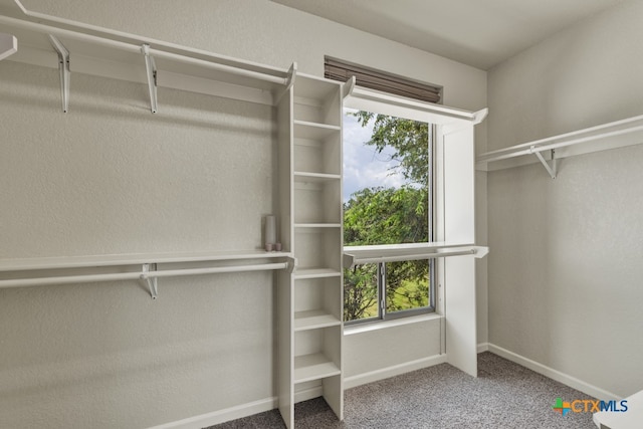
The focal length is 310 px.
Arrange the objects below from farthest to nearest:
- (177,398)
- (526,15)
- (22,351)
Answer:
(526,15)
(177,398)
(22,351)

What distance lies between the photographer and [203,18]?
1.80 metres

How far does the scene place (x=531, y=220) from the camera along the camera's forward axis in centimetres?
246

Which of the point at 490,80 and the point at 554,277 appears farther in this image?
the point at 490,80

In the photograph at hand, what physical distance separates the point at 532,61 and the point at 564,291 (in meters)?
1.82

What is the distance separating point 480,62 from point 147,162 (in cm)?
278

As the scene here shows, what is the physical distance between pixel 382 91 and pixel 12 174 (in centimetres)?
227

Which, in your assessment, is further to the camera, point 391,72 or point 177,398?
point 391,72

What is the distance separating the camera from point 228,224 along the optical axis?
1849 mm

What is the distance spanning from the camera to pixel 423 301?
267cm

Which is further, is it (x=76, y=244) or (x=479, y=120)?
(x=479, y=120)

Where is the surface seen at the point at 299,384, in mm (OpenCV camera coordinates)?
(-143, 1124, 2029)

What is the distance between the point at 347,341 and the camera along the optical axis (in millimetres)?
2207

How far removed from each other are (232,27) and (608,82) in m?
2.47

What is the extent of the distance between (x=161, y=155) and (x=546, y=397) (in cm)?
289

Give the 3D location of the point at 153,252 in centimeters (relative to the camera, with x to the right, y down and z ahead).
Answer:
(-92, 21, 168)

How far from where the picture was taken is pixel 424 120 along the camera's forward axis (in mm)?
2316

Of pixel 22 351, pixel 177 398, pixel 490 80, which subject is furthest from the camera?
pixel 490 80

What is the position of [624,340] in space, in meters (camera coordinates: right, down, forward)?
(1.92, 0.80, 1.94)

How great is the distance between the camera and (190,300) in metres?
1.77

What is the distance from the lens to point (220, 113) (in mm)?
1827

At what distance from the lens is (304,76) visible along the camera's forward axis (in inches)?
67.8

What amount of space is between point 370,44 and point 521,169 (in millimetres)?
1582
